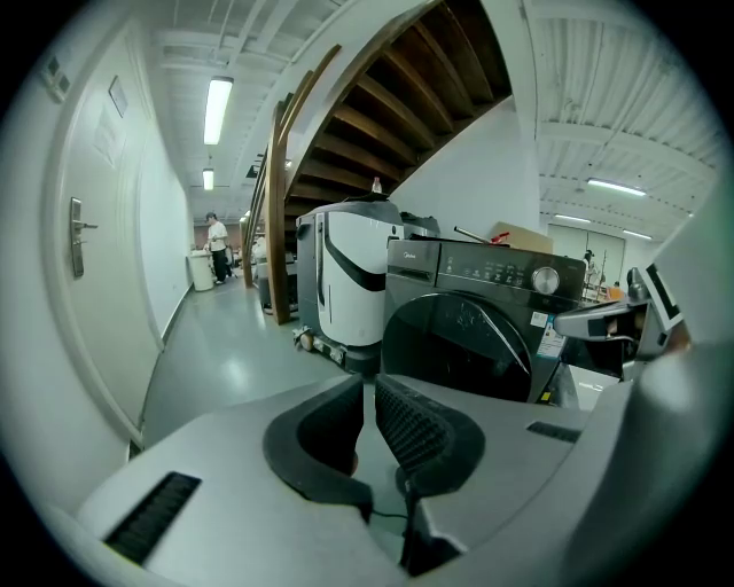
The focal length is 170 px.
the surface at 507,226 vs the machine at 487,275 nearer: the machine at 487,275
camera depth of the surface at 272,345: 1.5m
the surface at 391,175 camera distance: 1.9m
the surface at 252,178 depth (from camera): 3.4m
